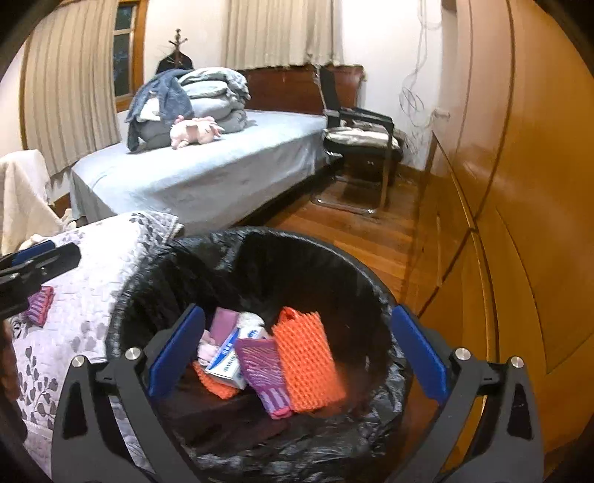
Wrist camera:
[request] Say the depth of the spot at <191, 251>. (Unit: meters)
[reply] 0.30 m.
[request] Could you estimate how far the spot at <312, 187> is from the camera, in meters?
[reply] 1.68 m.
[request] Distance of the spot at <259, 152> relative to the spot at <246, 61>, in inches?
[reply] 78 in.
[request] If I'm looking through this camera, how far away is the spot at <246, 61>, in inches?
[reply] 79 in.
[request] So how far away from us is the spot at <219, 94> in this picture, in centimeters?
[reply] 113 cm.
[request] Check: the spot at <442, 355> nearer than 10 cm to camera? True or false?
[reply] True.
